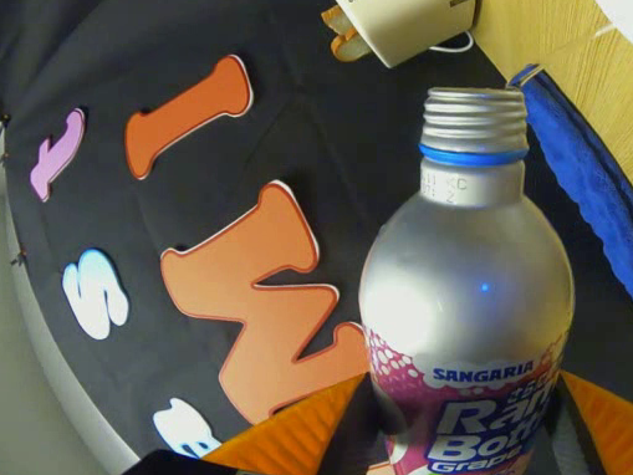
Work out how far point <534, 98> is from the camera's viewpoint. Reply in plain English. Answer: The distance between the camera and point <534, 98> comes out to 33.7cm.
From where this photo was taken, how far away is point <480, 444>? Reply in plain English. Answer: The depth at point <480, 444> is 9.4cm.
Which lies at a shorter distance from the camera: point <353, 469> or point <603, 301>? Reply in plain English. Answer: Of the two, point <353, 469> and point <603, 301>, the one nearest the camera is point <353, 469>.
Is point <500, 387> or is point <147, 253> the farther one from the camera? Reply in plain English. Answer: Of point <500, 387> and point <147, 253>, the one farther from the camera is point <147, 253>.
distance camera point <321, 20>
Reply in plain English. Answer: Measured from the camera, point <321, 20> is 56.0cm away.
